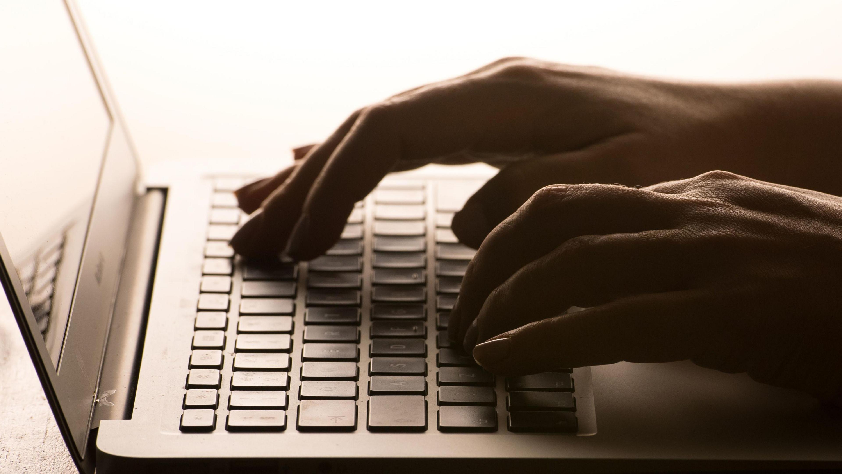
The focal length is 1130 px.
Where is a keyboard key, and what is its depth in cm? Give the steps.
Position in the image: (542, 422)
Edges: (509, 422), (578, 422)
Apparent size = 578 - 509 = 69 px
Actual size ≈ 1.8 cm
Distance from the camera = focal length * actual size / apparent size = 1130 * 1.8 / 69 = 29.5 cm
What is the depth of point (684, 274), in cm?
28.8
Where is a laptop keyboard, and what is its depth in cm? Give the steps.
Position in the image: (352, 333)
Edges: (197, 309), (571, 370)
Apparent size = sqrt((571 - 197)^2 + (370 - 309)^2) = 379 px
Actual size ≈ 10.6 cm
Distance from the camera = focal length * actual size / apparent size = 1130 * 10.6 / 379 = 31.6 cm
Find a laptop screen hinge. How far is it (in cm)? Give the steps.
Position in the image: (131, 312)
Edges: (97, 427), (154, 189)
Apparent size = sqrt((154 - 97)^2 + (427 - 189)^2) = 245 px
Actual size ≈ 7.2 cm
Distance from the camera = focal length * actual size / apparent size = 1130 * 7.2 / 245 = 33.2 cm
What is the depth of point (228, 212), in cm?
36.7
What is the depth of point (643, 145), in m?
0.34
